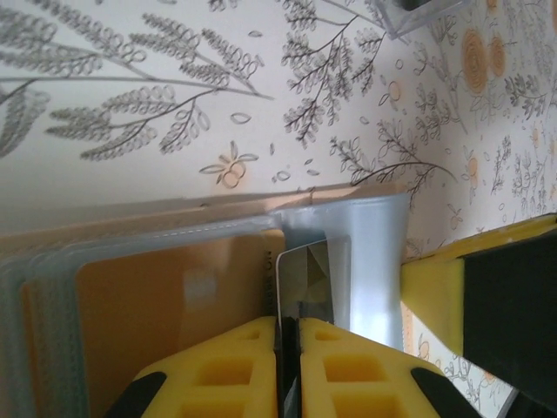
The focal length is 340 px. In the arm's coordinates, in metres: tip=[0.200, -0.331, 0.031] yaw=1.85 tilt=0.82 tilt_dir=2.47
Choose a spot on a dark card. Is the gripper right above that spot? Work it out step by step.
Dark card: at (305, 277)
Spot straight below the gripper: (251, 318)
Gap right in the picture ≈ 0.013 m
Gap up in the picture ≈ 0.012 m
Picture right, in the arm's axes = (cos(yaw), sin(yaw)) = (cos(1.85), sin(1.85)) = (-0.276, 0.961)
Picture up, in the arm's axes = (-sin(yaw), cos(yaw)) = (-0.961, -0.276)
Move = gap right * picture right + gap up * picture up = 0.013 * (-0.276, 0.961) + 0.012 * (-0.961, -0.276) = (-0.015, 0.009) m
Target = tip + move = (0.200, -0.331) + (-0.015, 0.009) = (0.185, -0.322) m
Length of the move = sqrt((-0.015)^2 + 0.009^2) = 0.017 m
Lined up (within 0.02 m)? 0.017 < 0.02, so yes
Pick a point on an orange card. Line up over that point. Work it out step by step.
Orange card: at (165, 322)
Spot straight below the gripper: (251, 318)
Gap right in the picture ≈ -0.030 m
Gap up in the picture ≈ 0.008 m
Picture right, in the arm's axes = (cos(yaw), sin(yaw)) = (cos(1.85), sin(1.85)) = (-0.276, 0.961)
Picture up, in the arm's axes = (-sin(yaw), cos(yaw)) = (-0.961, -0.276)
Move = gap right * picture right + gap up * picture up = -0.030 * (-0.276, 0.961) + 0.008 * (-0.961, -0.276) = (0.001, -0.031) m
Target = tip + move = (0.200, -0.331) + (0.001, -0.031) = (0.201, -0.362) m
Length of the move = sqrt(0.001^2 + (-0.031)^2) = 0.031 m
Lined up before moving (within 0.02 m)? 0.031 >= 0.02, so no
